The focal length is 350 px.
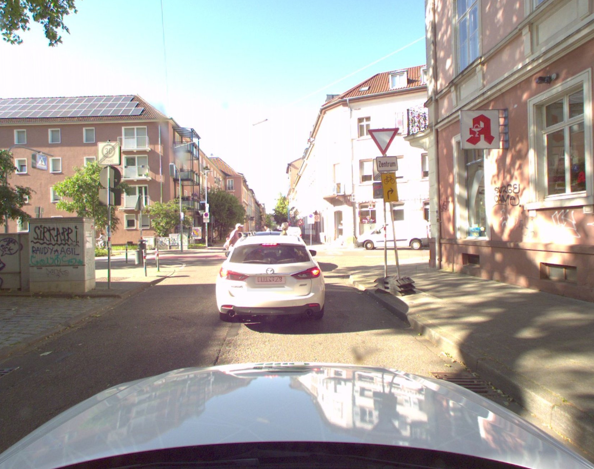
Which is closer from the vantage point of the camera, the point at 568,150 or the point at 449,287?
the point at 568,150

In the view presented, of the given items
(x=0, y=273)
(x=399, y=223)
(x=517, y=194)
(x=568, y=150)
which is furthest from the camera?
(x=399, y=223)

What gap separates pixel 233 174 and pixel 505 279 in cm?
6434

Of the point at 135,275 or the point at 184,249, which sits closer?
the point at 135,275

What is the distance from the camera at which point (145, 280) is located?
10240 millimetres

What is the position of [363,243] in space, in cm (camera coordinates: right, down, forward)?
(444, 58, 2407)

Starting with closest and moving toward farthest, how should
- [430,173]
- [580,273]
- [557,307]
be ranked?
[557,307] < [580,273] < [430,173]

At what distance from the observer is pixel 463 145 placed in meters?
7.60

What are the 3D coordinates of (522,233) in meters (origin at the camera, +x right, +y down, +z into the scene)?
(4.51, -0.03, 7.31)

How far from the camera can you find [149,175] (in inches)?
1265

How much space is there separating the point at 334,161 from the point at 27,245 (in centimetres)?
2510

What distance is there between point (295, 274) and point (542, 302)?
4.07 metres

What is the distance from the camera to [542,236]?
267 inches

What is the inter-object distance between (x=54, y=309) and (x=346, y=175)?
25.2 meters

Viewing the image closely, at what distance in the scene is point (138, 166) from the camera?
31.9 metres

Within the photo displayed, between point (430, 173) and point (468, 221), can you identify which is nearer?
point (468, 221)

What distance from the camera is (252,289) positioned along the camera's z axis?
523 centimetres

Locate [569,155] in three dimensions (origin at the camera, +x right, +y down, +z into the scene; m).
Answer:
(4.70, -1.36, 6.31)

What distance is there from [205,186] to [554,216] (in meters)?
47.5

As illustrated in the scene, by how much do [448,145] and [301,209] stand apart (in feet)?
175

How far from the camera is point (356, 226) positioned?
29353 millimetres

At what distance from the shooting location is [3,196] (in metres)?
13.9

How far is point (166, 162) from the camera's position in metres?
32.4
